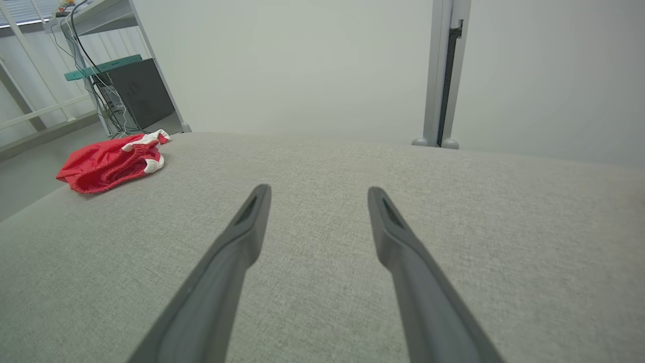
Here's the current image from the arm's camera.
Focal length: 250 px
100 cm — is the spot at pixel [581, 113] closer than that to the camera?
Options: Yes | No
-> Yes
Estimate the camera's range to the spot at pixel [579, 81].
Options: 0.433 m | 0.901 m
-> 0.433 m
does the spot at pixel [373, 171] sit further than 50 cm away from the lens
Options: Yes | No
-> No
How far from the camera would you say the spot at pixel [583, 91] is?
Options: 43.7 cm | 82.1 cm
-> 43.7 cm
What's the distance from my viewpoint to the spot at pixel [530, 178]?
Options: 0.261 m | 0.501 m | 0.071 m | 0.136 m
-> 0.261 m
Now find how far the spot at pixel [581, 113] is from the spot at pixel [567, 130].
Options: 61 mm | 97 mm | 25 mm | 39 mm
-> 39 mm
